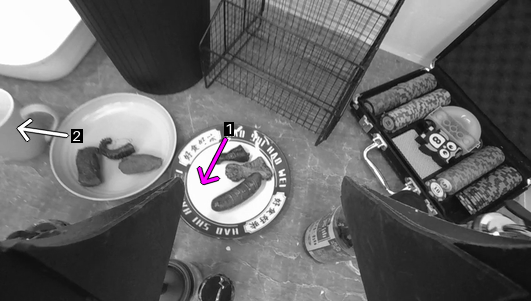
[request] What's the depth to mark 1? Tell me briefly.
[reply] Roughly 18.0 in from the viewpoint.
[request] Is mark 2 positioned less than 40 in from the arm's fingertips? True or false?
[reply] True
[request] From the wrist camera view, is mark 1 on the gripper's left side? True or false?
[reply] True
